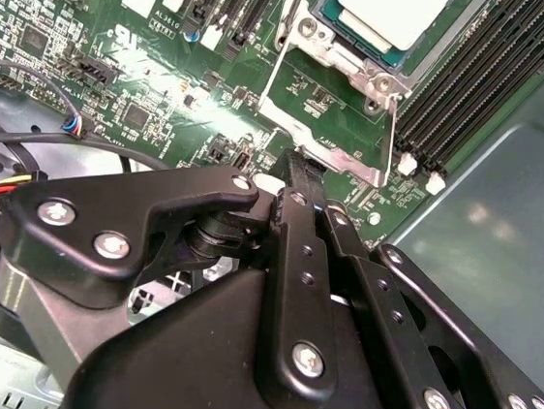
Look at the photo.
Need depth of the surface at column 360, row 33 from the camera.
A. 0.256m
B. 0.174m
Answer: B.
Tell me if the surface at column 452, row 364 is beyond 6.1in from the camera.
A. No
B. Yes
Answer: A.
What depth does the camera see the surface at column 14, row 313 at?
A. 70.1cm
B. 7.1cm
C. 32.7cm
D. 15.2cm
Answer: B.
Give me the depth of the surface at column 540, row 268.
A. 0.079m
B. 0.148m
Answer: B.
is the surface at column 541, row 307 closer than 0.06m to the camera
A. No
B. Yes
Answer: A.
